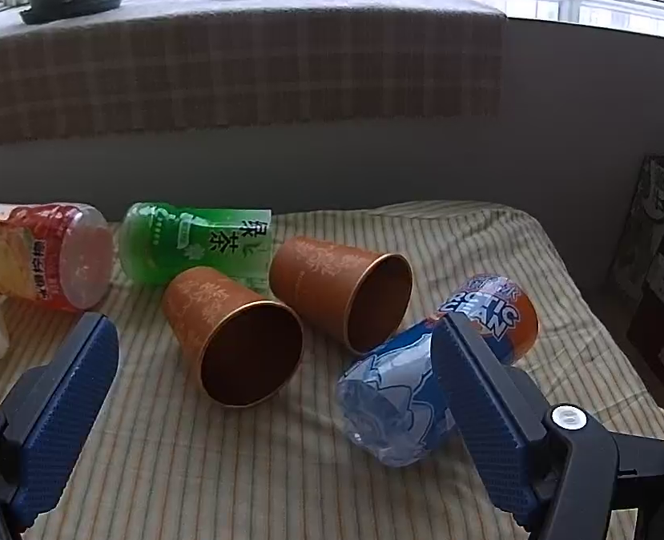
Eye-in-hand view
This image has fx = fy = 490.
Checking: how far is the point at (360, 188) from my camera right now?
1. 598 mm 2. 1014 mm
1
Roughly how far is the point at (236, 106) from the point at (247, 491) in the actual scene?
1. 409 mm 2. 1225 mm 3. 708 mm 4. 236 mm
1
Is the point at (38, 436) more distant from the camera than 100 mm?
1. Yes 2. No
2
